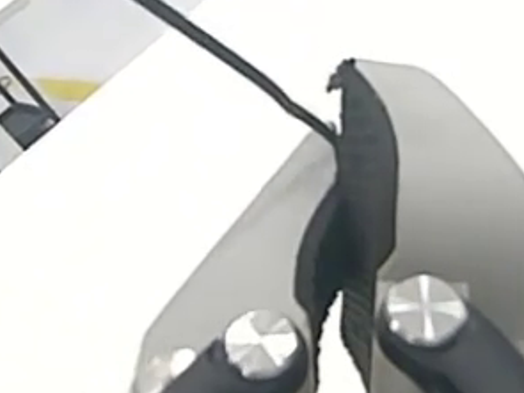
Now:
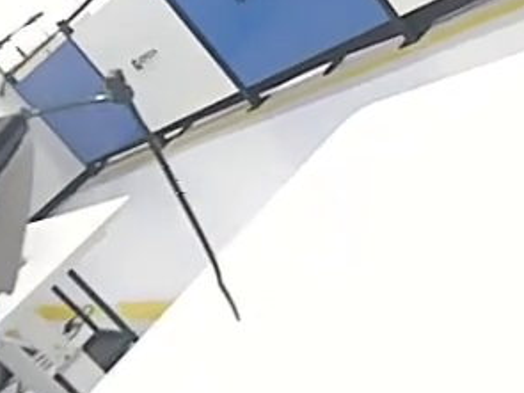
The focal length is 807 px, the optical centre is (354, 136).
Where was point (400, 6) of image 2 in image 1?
out of view
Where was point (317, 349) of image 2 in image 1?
[278, 158]
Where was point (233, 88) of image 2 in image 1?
out of view
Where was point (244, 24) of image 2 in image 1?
out of view
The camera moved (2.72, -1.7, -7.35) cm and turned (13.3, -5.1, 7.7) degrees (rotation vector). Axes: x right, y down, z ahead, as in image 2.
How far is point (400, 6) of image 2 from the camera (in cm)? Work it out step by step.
Same point in image 1: out of view, so can't triangulate
Depth by eye ≈ 327.0 cm
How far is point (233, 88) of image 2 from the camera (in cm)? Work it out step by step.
Same point in image 1: out of view, so can't triangulate
Depth by eye ≈ 423.7 cm
